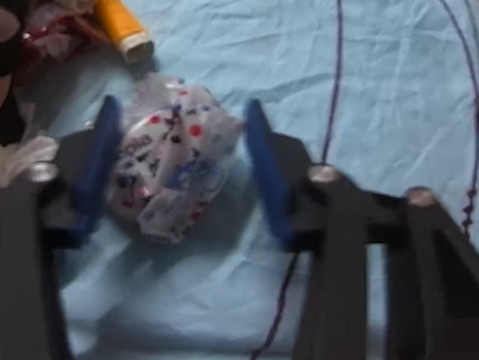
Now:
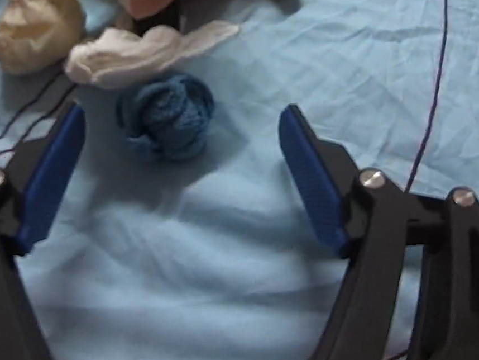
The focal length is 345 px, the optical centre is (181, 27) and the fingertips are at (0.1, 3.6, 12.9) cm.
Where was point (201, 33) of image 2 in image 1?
[25, 153]
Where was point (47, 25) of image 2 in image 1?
out of view
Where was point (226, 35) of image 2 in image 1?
[45, 153]
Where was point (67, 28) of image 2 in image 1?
out of view
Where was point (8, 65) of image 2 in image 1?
out of view
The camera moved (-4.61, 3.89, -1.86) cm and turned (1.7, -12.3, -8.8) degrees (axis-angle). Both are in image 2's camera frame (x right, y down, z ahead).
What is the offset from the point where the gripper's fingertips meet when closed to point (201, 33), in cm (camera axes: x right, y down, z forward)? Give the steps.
Same point in image 1: (25, 153)
Lens distortion: too large to triangulate
Estimated depth: about 13.5 cm
Right of the camera = (x - centre x) * depth / focal length = (201 - 181) * 13.5 / 345 = 0.8 cm
Down from the camera = (y - centre y) * depth / focal length = (33 - 27) * 13.5 / 345 = 0.2 cm
Offset = (right, down, depth) - fingertips = (0.8, 0.2, 13.5) - (0.1, 3.6, 12.9) = (0.7, -3.4, 0.6) cm
Is that point where the fingertips would close? no
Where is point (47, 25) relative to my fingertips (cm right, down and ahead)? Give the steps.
Same point in image 1: out of view, so can't triangulate
Estimated depth: about 15.5 cm
Right of the camera: about -6.3 cm
Down from the camera: about -0.1 cm
Offset = (right, down, depth) - fingertips = (-6.3, -0.1, 15.5) - (0.1, 3.6, 12.9) = (-6.4, -3.7, 2.6) cm
Is that point where the fingertips would close? no
